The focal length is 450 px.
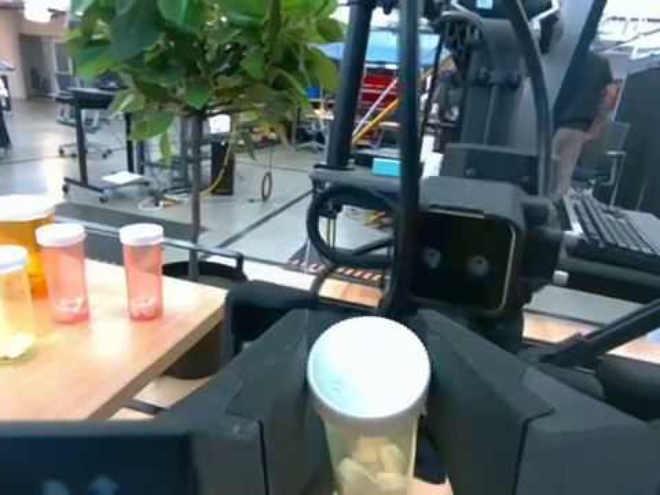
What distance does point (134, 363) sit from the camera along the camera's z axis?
0.26 m

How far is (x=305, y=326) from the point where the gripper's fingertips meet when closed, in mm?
19

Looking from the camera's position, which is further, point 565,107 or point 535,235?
point 565,107

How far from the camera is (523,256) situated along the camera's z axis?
0.557 ft

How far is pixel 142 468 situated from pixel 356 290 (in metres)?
0.68

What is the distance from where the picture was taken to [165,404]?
17.10 inches

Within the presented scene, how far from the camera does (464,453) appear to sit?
7.9 centimetres

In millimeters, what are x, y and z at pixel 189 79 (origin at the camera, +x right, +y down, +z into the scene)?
(-109, -130, 342)

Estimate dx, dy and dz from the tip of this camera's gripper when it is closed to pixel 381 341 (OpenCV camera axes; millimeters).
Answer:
(3, 1, -12)

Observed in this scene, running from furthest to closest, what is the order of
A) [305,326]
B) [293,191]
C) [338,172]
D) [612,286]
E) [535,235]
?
[293,191] > [338,172] > [612,286] > [535,235] > [305,326]

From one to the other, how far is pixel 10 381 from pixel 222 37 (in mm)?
260

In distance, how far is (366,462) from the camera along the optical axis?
98 millimetres

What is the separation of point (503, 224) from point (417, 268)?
0.121 ft

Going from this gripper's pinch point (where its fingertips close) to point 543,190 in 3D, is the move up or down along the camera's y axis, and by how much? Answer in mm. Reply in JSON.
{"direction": "up", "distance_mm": 46}

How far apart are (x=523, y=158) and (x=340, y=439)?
0.579 ft

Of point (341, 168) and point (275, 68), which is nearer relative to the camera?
point (275, 68)

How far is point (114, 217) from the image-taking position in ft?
11.18

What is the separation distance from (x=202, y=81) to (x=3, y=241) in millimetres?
181

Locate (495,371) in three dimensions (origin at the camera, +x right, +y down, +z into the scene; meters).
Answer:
(0.027, 0.020, 0.073)

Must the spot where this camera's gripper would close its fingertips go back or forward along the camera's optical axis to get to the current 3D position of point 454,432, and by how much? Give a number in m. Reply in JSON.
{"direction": "back", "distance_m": 0.027}

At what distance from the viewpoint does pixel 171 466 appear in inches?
1.40

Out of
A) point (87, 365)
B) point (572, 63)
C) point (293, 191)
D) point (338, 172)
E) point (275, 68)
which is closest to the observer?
point (87, 365)

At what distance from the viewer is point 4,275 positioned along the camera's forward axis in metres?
0.23

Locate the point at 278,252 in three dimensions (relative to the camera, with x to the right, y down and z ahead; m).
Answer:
(-0.370, 0.034, 3.182)

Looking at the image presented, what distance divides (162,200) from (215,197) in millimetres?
534

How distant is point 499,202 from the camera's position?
0.17 meters
